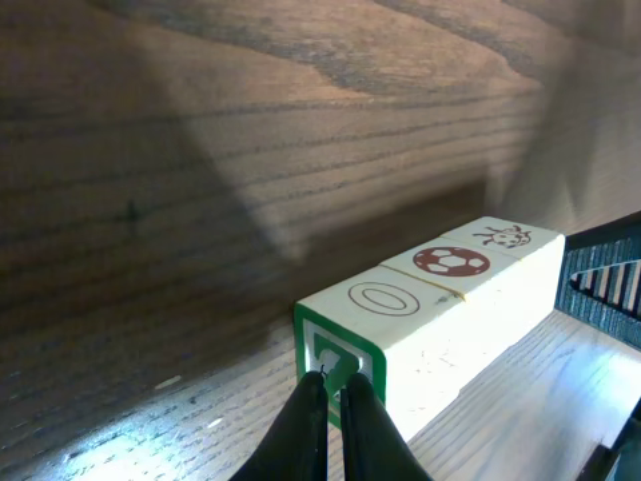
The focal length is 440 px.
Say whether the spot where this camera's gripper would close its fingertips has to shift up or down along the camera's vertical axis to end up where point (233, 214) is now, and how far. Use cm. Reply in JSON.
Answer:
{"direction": "up", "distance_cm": 3.9}

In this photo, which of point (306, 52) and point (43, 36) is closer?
point (43, 36)

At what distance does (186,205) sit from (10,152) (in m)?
0.028

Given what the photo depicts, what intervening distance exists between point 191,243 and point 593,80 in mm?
212

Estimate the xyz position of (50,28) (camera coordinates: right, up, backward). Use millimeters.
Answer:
(-38, 30, -62)

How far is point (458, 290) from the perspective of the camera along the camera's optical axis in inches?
4.22

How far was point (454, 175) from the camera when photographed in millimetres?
141

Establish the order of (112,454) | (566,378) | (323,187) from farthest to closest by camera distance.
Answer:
(566,378) → (323,187) → (112,454)

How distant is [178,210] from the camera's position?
81 mm

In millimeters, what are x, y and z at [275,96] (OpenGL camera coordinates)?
(-9, 29, -89)

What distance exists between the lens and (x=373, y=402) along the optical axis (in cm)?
7.7

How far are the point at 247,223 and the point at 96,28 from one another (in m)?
0.043

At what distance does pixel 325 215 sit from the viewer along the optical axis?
10.6 centimetres

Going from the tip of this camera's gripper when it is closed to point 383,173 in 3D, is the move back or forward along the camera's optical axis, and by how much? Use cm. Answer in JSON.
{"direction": "forward", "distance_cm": 2.2}

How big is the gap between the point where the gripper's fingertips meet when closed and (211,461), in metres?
0.033

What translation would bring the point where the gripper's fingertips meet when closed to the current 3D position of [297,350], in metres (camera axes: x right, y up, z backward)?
(-0.008, 0.006, -0.015)

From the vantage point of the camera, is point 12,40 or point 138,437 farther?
point 138,437

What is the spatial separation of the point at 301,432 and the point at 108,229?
46 millimetres

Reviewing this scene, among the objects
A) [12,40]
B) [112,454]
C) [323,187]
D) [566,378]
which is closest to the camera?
[12,40]

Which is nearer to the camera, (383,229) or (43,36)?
(43,36)

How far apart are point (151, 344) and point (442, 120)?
0.100 metres

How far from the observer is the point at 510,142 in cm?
16.2

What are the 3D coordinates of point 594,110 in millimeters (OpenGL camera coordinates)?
(140, 66, -214)

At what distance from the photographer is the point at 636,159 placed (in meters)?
0.290

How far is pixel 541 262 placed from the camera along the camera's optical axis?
130 mm

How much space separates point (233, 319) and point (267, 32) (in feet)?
0.195

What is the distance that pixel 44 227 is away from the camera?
0.068m
